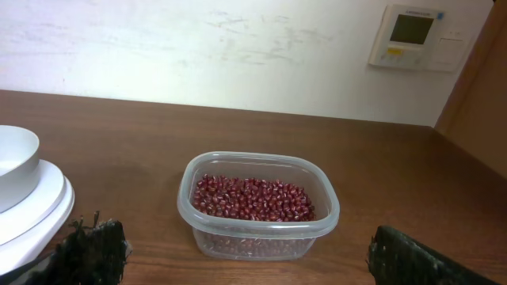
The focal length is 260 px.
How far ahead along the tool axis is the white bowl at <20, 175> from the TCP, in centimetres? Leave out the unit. 13.3
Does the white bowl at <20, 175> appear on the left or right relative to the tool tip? left
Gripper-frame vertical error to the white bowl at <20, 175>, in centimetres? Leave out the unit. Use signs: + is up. -5.8
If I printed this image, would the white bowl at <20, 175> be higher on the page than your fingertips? yes
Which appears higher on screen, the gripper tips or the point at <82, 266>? the gripper tips
